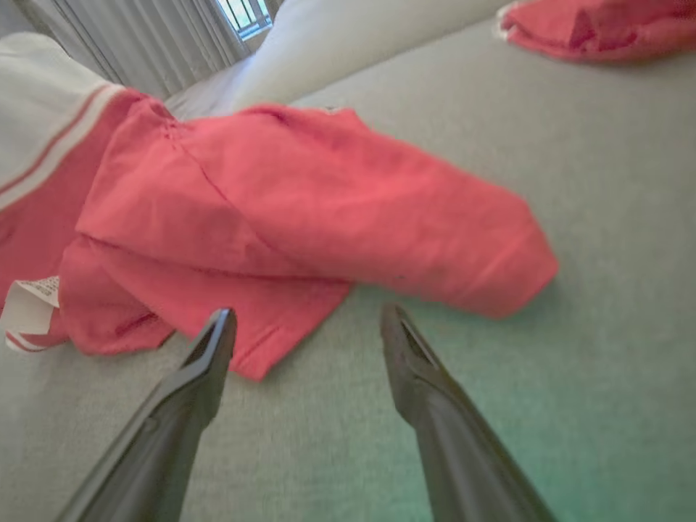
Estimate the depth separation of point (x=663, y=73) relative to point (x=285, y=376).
roughly 5.4 cm
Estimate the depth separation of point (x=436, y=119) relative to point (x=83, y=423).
roughly 7.5 cm
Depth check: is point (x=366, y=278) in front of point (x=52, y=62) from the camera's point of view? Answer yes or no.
yes
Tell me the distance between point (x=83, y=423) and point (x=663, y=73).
roughly 35.4 cm
